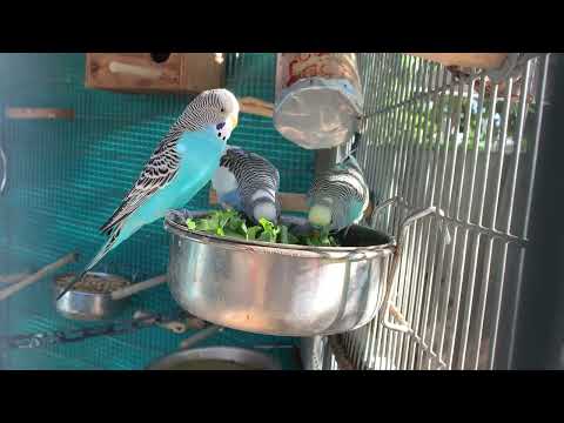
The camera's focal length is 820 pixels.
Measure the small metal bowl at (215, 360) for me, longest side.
135 millimetres.
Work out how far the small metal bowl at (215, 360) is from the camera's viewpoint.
865 millimetres.
